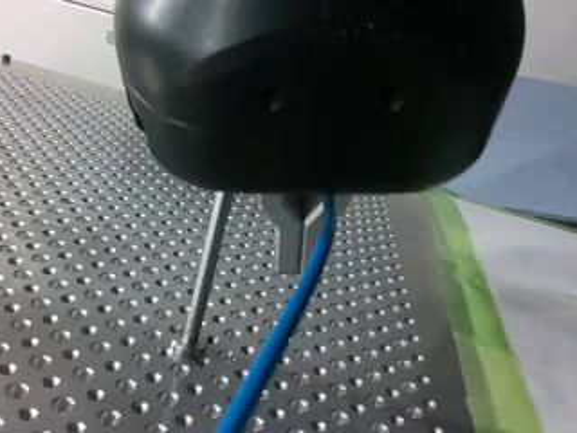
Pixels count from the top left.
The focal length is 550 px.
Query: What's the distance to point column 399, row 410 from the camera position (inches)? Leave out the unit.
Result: 11.1
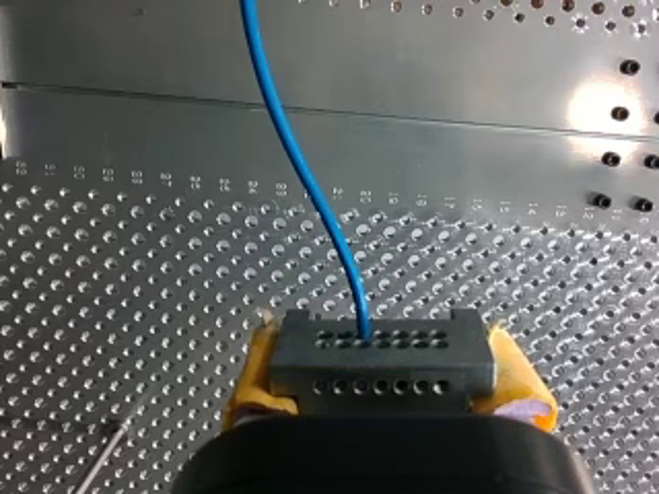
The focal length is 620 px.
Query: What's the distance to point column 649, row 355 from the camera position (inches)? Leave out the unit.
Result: 18.2
